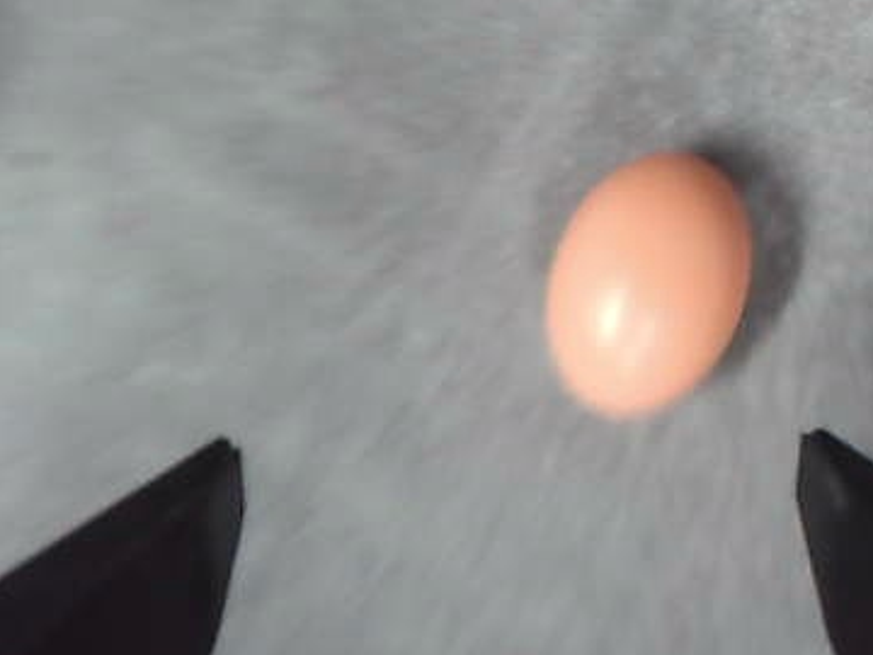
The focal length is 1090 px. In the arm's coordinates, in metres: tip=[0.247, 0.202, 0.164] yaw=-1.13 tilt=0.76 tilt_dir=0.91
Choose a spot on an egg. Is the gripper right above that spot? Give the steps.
Egg: pixel (646, 287)
Spot straight below the gripper: (760, 503)
Offset right in the picture ≈ -0.014 m
Offset up in the picture ≈ 0.043 m
Picture right, in the arm's axes = (cos(yaw), sin(yaw)) = (cos(-1.13), sin(-1.13)) = (0.427, -0.904)
Picture up, in the arm's axes = (-sin(yaw), cos(yaw)) = (0.904, 0.427)
Move = offset right * picture right + offset up * picture up = -0.014 * (0.427, -0.904) + 0.043 * (0.904, 0.427) = (0.033, 0.031) m
Goal = tip + move = (0.247, 0.202) + (0.033, 0.031) = (0.280, 0.233) m
Distance to move = sqrt(0.033^2 + 0.031^2) = 0.045 m
Lined up (within 0.02 m)? 0.045 >= 0.02, so no
